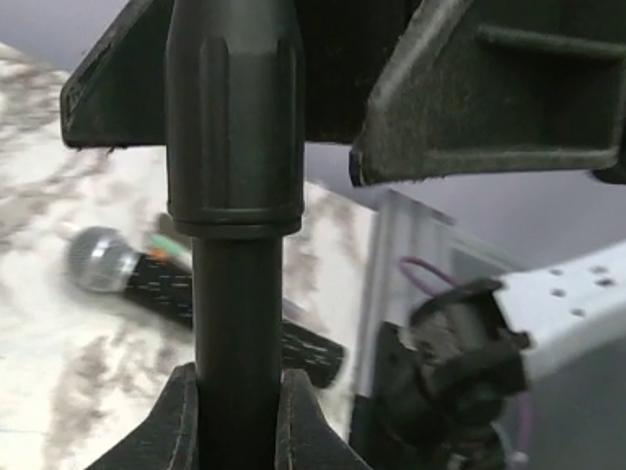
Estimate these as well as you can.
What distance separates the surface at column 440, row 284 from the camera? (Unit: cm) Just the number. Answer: 68.3
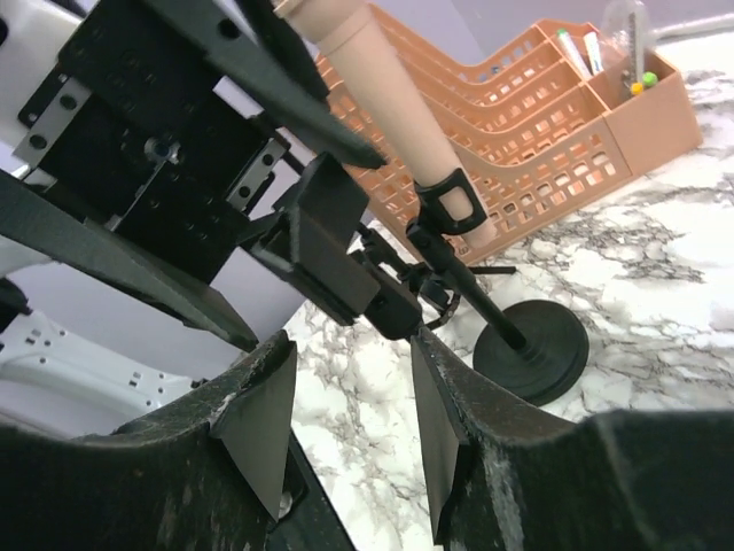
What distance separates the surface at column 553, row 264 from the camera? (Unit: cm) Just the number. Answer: 48.2
